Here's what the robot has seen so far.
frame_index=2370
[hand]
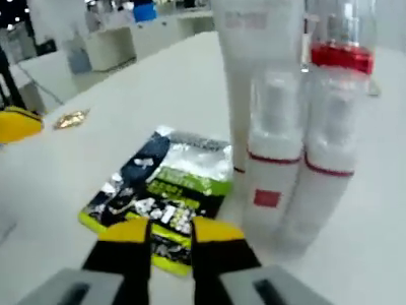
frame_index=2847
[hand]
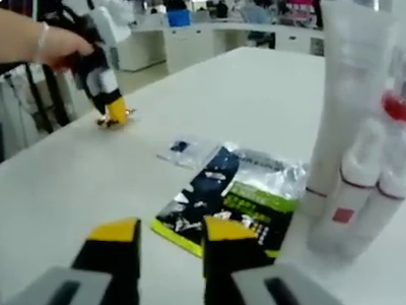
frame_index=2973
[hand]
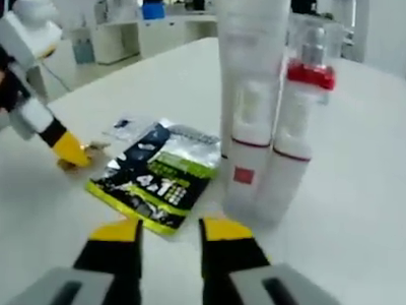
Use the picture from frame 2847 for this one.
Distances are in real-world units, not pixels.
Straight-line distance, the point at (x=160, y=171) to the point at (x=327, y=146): 192 mm.
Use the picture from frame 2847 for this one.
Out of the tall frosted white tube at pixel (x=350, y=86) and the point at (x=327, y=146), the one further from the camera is the point at (x=327, y=146).
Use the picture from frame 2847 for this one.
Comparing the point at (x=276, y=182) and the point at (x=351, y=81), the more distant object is the point at (x=276, y=182).
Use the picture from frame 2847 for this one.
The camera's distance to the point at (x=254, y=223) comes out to 191 mm.
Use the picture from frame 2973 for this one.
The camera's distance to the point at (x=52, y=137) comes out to 170 mm.
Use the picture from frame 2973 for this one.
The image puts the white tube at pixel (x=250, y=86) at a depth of 132 mm.
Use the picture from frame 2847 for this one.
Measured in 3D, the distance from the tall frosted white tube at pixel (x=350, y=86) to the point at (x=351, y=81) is 3 mm.
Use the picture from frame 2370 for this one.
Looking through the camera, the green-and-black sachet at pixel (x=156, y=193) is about 195 mm away.
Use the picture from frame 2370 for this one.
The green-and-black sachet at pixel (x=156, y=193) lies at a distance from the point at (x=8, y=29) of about 5218 mm.
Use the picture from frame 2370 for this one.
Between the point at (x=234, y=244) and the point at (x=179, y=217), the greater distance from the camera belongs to the point at (x=179, y=217).
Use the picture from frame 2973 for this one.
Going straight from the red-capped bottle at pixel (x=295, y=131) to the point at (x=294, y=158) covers 17 mm.
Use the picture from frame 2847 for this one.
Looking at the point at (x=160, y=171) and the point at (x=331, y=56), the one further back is the point at (x=160, y=171).
